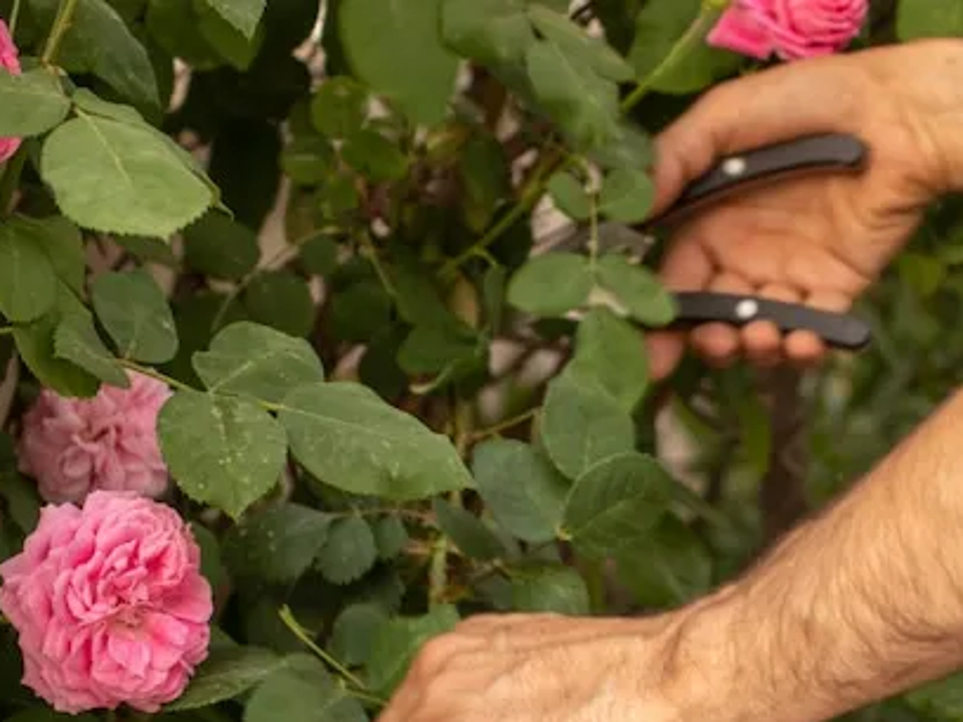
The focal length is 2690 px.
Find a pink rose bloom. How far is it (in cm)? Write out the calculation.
Position in the image: (107, 605)
Edges: (100, 491), (112, 706)
Span in the image = sqrt((112 - 100)**2 + (706 - 491)**2) = 215 px
Actual span ~ 7.7 cm
Distance = focal length * actual span / span in the image = 2690 * 7.7 / 215 = 96.3 cm
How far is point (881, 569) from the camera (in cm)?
93.0
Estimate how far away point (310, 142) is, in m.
1.20
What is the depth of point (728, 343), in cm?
126.1
